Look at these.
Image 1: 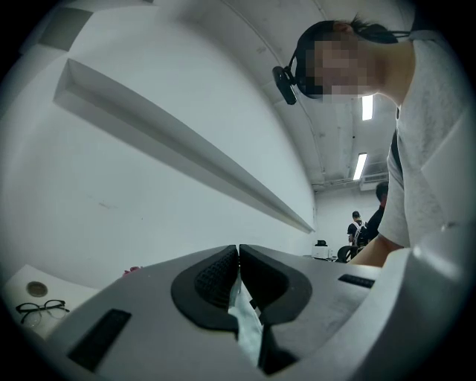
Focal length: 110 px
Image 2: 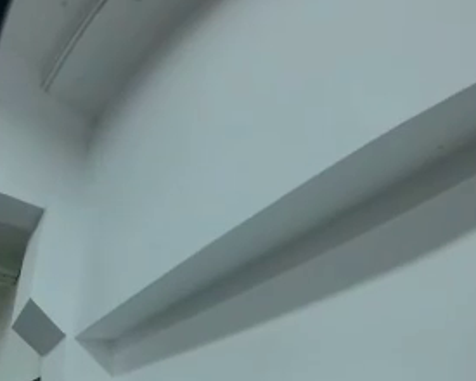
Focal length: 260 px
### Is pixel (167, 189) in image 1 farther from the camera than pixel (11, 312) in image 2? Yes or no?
No.

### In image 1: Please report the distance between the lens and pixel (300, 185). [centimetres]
Approx. 214.3 centimetres.

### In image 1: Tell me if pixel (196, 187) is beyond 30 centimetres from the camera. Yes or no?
Yes.

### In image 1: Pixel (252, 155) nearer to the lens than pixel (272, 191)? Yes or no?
Yes.

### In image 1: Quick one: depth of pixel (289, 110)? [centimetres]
Approx. 167.4 centimetres.

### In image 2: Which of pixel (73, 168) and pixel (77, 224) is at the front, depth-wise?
Pixel (77, 224).

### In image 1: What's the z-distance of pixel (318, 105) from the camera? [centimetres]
Approx. 154.8 centimetres.

